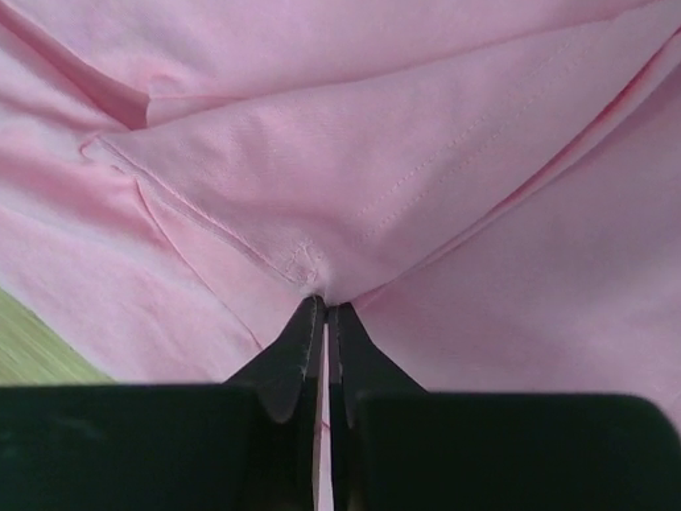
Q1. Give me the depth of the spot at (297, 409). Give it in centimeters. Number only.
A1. 6.7

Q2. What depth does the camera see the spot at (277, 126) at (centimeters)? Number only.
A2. 15.8

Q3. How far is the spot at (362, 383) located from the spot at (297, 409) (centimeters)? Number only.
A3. 2.1

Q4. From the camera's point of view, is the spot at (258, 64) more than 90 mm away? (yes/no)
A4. Yes

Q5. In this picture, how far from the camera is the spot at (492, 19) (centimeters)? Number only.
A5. 13.9

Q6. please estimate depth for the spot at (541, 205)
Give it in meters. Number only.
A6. 0.148

